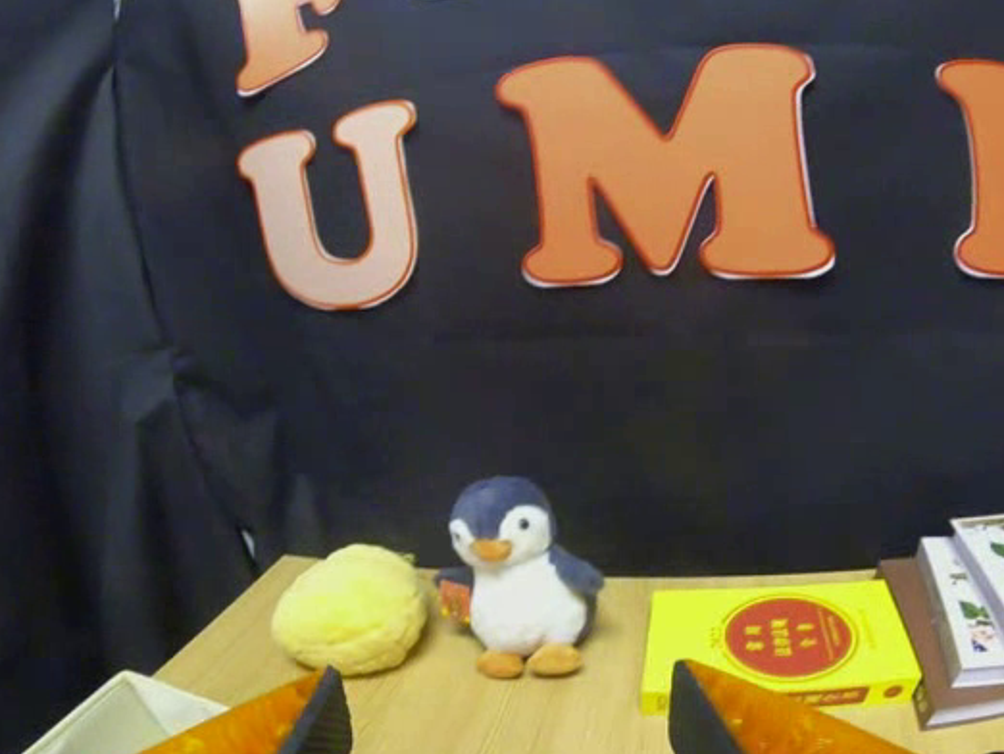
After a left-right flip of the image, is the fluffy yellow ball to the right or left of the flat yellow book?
right
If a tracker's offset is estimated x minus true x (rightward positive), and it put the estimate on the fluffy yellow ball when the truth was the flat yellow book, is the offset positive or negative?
negative
